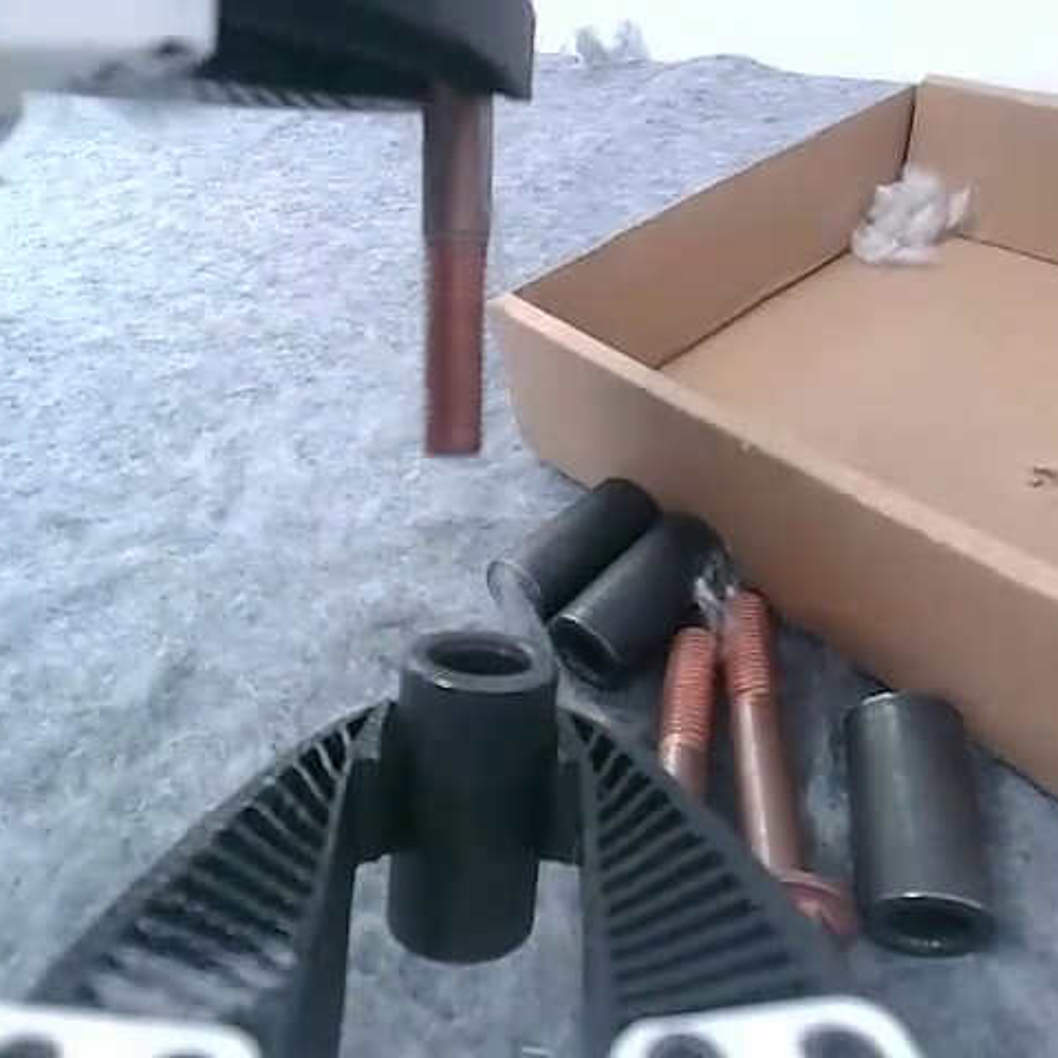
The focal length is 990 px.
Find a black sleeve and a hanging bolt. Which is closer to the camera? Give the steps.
Black sleeve: pixel (466, 827), depth ≈ 10.9 cm
Hanging bolt: pixel (455, 289), depth ≈ 13.1 cm
Compare the depths: 10.9 < 13.1
Answer: black sleeve
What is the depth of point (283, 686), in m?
0.20
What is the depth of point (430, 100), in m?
0.12
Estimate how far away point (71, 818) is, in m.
0.18
